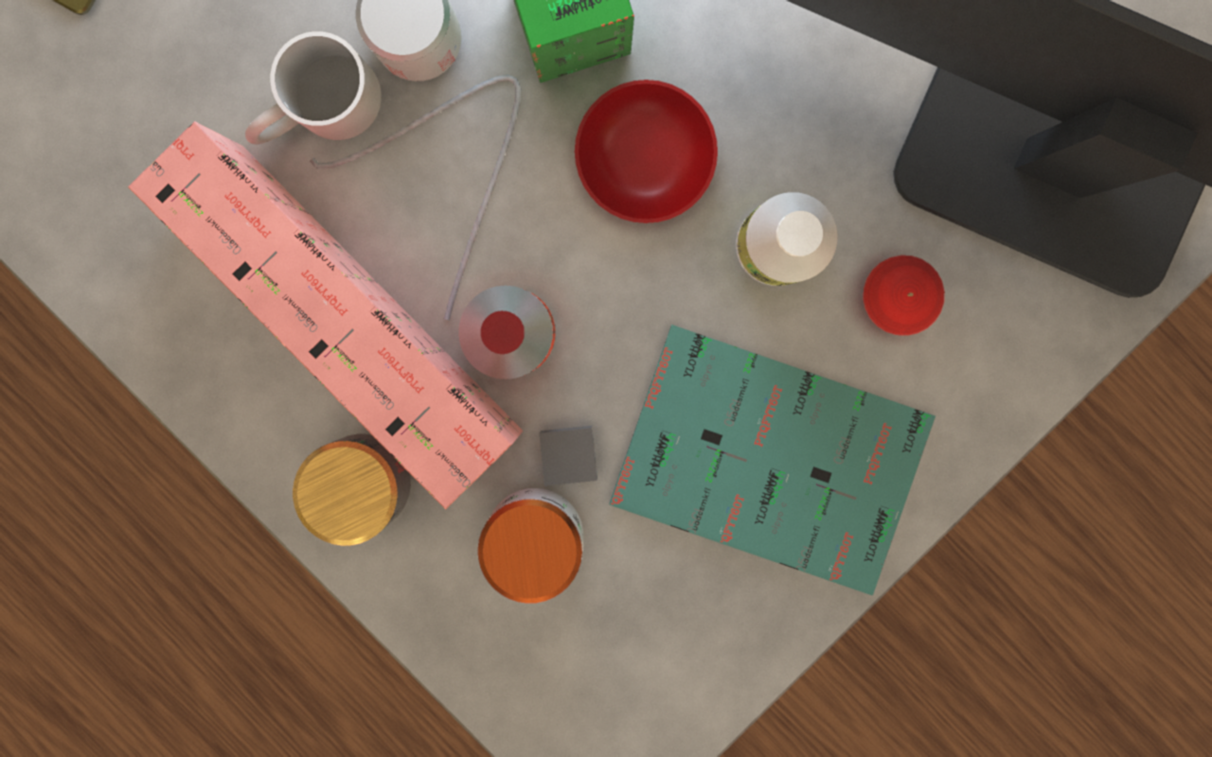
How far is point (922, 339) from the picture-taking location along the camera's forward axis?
155.8cm

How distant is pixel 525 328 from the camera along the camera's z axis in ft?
4.69

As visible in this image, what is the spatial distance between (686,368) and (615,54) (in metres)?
0.24

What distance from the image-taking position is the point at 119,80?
61.16 inches

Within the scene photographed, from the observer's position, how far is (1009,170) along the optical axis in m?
1.55

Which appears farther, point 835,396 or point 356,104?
point 835,396

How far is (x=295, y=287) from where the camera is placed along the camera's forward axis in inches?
53.99

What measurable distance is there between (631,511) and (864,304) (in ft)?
0.77

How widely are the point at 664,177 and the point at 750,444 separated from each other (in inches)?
8.31

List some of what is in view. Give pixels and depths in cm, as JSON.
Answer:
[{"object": "mug", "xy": [319, 90], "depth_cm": 155.0}]

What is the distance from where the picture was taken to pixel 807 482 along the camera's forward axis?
1545mm

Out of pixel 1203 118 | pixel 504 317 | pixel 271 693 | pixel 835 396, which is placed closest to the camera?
pixel 1203 118

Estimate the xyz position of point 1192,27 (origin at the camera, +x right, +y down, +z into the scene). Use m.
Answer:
(0.442, -0.265, 1.553)

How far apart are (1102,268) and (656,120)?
353 millimetres

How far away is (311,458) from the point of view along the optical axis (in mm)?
1451

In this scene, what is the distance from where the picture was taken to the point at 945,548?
2.34m

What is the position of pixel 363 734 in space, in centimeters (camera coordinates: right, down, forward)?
(-27.6, 40.6, 234.4)

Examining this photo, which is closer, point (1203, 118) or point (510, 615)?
point (1203, 118)
